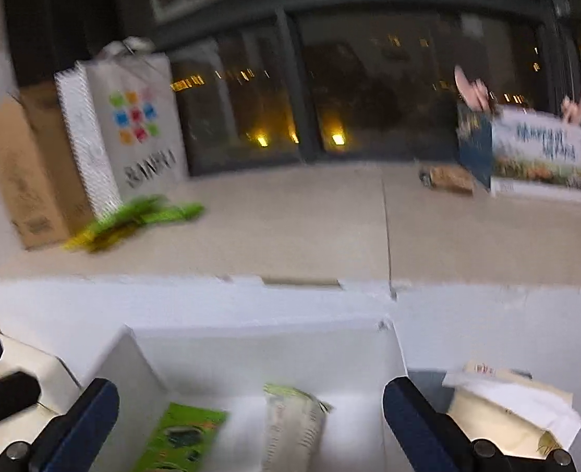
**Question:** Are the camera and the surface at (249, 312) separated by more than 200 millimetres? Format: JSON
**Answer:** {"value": true}

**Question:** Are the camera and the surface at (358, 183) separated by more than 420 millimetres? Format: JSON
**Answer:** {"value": true}

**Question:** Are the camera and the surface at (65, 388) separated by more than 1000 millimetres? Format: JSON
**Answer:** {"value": false}

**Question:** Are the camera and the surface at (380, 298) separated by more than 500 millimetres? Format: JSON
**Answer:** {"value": false}

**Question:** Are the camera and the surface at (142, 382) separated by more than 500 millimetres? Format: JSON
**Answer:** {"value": false}

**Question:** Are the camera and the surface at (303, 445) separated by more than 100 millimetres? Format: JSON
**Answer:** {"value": true}

